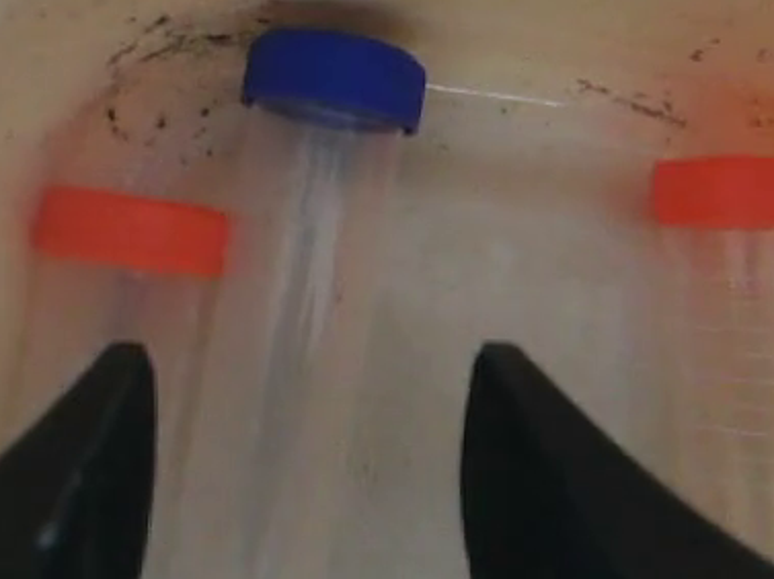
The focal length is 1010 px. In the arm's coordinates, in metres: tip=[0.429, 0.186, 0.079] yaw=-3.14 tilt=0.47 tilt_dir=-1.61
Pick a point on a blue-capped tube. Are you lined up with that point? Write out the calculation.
Blue-capped tube: at (308, 214)
Going straight down, the gripper lands at: (303, 358)
Error right in the image ~ 0.001 m
Error up in the image ~ 0.028 m
Image right, in the arm's axes = (cos(yaw), sin(yaw)) = (cos(-3.14), sin(-3.14)) = (-1.000, -0.002)
Image up, in the arm's axes = (-sin(yaw), cos(yaw)) = (0.002, -1.000)
Move = error right * image right + error up * image up = 0.001 * (-1.000, -0.002) + 0.028 * (0.002, -1.000) = (-0.001, -0.028) m
New position = tip + move = (0.429, 0.186) + (-0.001, -0.028) = (0.428, 0.158) m
Distance to move = sqrt((-0.001)**2 + (-0.028)**2) = 0.028 m
Lined up (within 0.02 m)? 0.028 >= 0.02, so no
